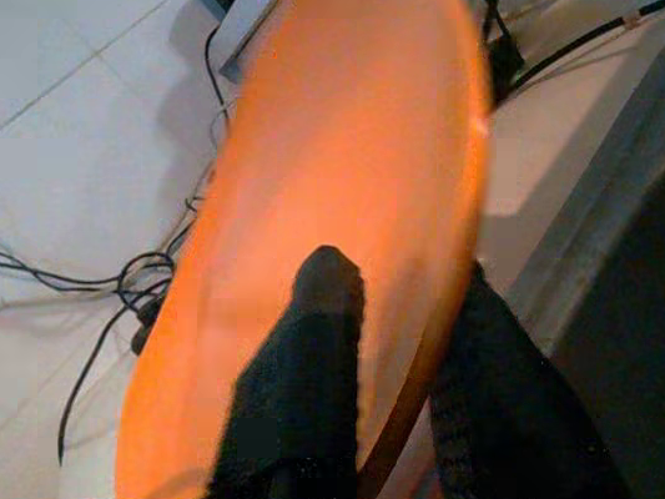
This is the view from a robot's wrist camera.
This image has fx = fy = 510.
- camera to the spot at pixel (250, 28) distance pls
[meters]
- roughly 0.653 m
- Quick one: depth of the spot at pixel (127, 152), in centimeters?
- roughly 74.1 cm
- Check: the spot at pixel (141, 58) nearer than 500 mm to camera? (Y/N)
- N
